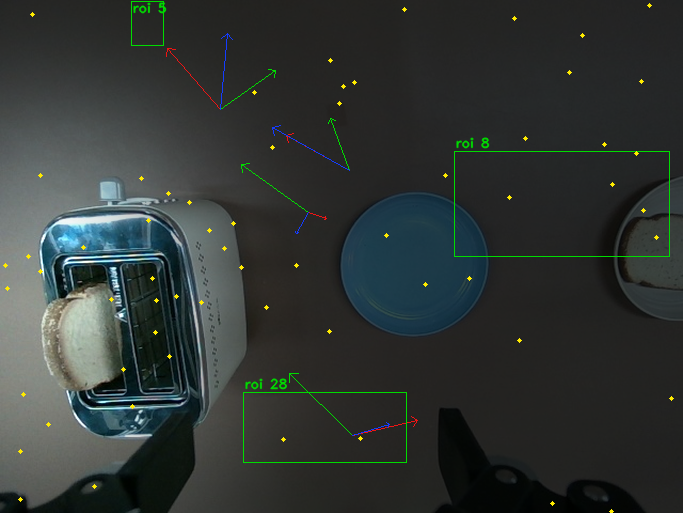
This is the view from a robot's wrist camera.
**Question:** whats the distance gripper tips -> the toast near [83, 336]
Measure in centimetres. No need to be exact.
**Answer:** 34

